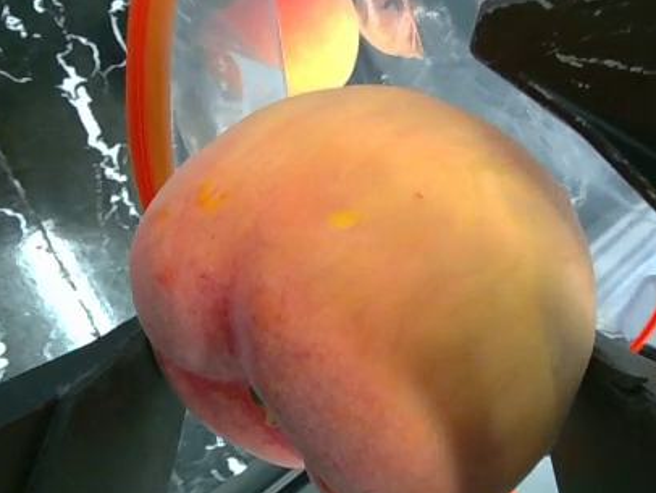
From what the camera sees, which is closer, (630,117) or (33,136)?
(630,117)

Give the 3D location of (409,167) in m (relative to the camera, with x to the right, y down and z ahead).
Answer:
(0.012, -0.011, 0.088)

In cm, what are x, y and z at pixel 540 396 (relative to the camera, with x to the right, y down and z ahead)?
(3.0, 2.1, 8.8)

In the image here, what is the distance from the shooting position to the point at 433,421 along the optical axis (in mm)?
82

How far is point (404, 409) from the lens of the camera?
81mm

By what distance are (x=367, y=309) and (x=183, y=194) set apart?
0.036 metres

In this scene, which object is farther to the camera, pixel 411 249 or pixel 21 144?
pixel 21 144

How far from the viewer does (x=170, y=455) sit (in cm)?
13.2

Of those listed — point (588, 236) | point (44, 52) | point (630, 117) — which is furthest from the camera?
point (588, 236)

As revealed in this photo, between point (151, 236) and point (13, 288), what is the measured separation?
0.797 ft

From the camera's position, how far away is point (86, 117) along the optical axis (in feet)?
1.032

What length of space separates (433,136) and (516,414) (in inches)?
1.64

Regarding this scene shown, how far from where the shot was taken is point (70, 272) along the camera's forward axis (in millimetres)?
322

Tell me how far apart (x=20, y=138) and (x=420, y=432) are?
0.278 m

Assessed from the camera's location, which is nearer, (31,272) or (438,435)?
(438,435)

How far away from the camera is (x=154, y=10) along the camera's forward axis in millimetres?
109

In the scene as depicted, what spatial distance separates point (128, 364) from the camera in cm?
10.8

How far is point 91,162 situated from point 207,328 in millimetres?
253

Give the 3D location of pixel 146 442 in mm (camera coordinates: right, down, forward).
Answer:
(-33, 35, 117)

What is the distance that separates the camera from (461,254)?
3.28 inches

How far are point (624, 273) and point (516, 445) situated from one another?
0.596 meters

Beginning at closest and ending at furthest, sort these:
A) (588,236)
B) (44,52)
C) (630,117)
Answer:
1. (630,117)
2. (44,52)
3. (588,236)

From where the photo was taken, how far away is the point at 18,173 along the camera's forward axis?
0.991 ft
